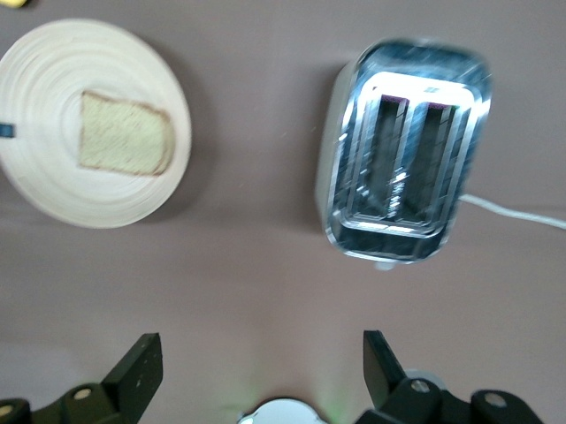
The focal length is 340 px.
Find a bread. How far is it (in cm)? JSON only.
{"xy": [126, 136], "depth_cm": 53.1}
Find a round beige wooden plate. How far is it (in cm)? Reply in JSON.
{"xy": [69, 56], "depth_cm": 50.7}
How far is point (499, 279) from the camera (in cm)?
61.9
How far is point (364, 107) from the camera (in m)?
0.37
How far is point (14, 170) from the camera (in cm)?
56.4
